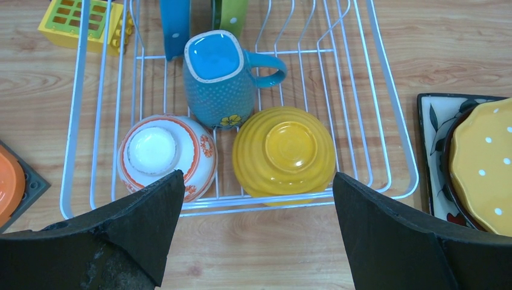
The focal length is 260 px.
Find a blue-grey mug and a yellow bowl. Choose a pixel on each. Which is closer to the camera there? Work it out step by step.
Blue-grey mug: at (223, 86), depth ≈ 23.1 cm
Yellow bowl: at (480, 152), depth ≈ 32.5 cm
Compare the depths: 23.1 < 32.5
Closer to the camera: blue-grey mug
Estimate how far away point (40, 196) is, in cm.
31.7
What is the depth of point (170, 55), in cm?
27.8
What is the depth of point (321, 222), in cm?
32.8
